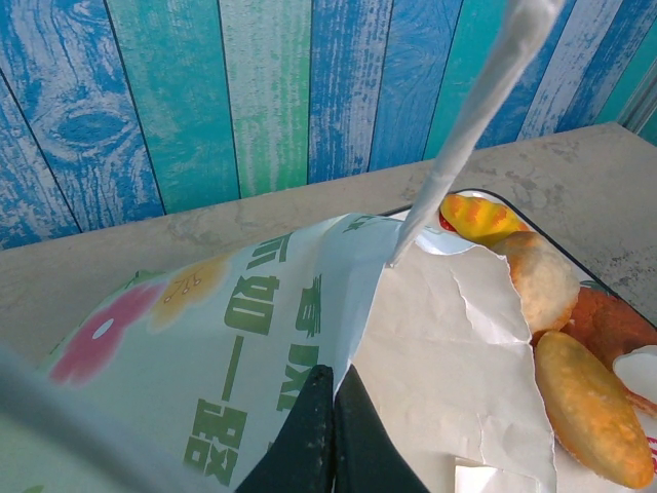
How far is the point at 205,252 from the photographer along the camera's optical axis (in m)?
0.444

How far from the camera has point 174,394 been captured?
16.0 centimetres

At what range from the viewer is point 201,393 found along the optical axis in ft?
0.493

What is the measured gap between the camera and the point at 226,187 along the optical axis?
20.10 inches

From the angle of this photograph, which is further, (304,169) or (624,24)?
(624,24)

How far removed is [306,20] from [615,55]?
0.539 m

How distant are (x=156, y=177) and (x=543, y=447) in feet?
1.465

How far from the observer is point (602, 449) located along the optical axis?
0.928ft

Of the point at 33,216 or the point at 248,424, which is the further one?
the point at 33,216

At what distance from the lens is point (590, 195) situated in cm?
57.0

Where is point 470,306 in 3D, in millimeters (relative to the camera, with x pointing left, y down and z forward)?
(-56, 24, 159)

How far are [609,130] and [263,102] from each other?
630 mm

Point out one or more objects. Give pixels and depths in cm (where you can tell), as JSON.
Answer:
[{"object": "white handle strip", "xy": [482, 103]}, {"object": "paper bag", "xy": [257, 339], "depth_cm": 14.6}]

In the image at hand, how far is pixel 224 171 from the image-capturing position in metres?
0.494

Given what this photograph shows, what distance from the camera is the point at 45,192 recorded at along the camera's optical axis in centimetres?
42.2

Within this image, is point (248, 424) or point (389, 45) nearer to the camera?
point (248, 424)

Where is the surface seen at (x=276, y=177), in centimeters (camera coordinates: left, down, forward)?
(7.1, -9.2, 53.2)

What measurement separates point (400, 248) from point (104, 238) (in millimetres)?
432
